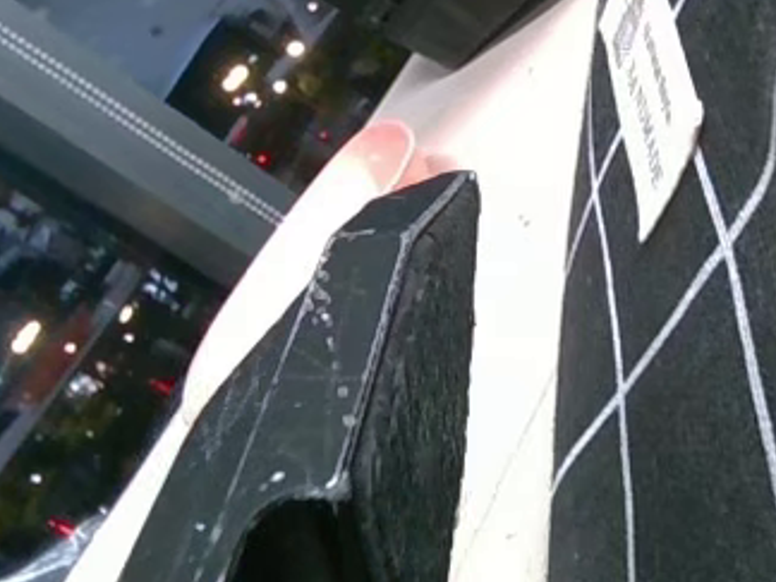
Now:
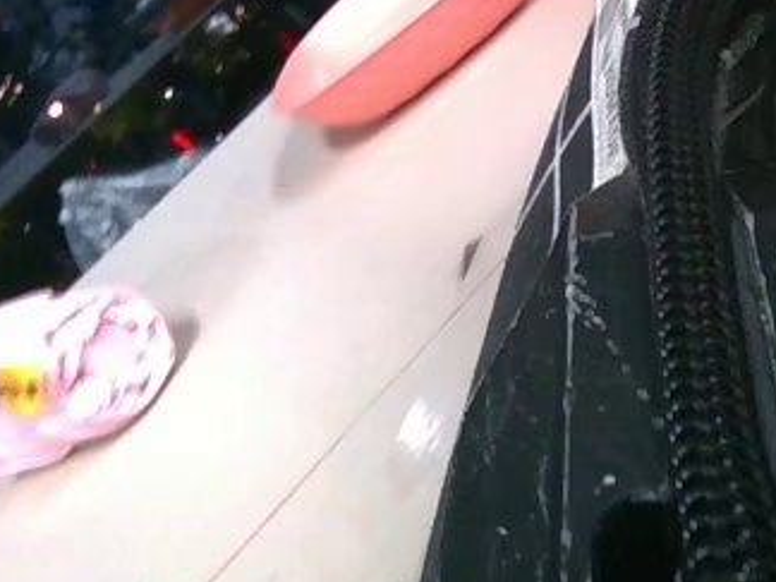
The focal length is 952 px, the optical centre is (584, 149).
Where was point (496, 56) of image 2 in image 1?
hidden
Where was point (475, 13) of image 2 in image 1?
hidden
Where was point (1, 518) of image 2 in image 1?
out of view
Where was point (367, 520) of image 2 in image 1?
out of view
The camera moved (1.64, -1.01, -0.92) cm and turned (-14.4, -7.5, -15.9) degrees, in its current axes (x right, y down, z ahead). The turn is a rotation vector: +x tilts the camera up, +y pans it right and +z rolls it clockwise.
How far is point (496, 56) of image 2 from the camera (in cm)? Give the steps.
Same point in image 1: hidden, so can't triangulate
Depth ≈ 38.2 cm
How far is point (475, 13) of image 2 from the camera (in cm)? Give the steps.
Same point in image 1: hidden, so can't triangulate
Depth ≈ 38.5 cm
